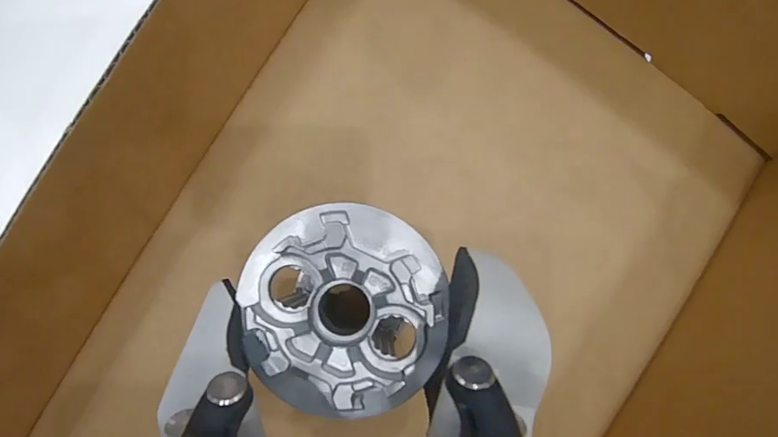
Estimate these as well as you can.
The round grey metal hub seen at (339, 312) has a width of 5 centimetres.
